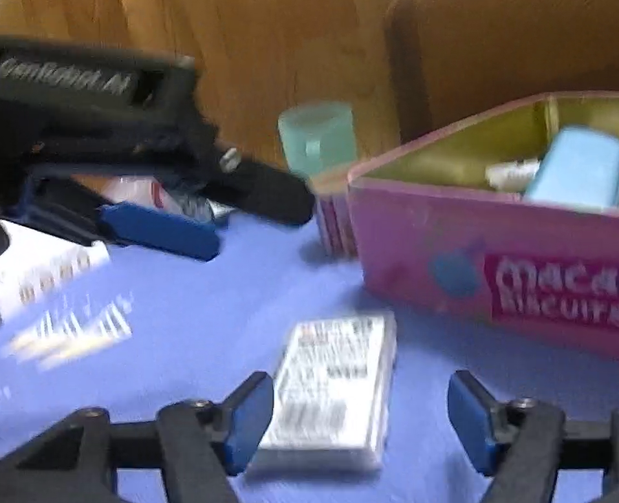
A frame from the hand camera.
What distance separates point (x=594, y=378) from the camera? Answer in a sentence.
The depth of point (x=594, y=378) is 167mm.
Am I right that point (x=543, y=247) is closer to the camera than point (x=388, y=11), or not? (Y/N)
Y
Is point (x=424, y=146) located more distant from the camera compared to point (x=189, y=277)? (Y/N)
N
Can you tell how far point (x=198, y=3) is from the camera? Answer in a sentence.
The z-distance from the camera to point (x=198, y=3) is 571mm.
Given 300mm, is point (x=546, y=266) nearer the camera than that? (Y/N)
Y
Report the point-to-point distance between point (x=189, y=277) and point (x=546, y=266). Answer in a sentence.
Measured point to point, point (x=189, y=277) and point (x=546, y=266) are 297mm apart.
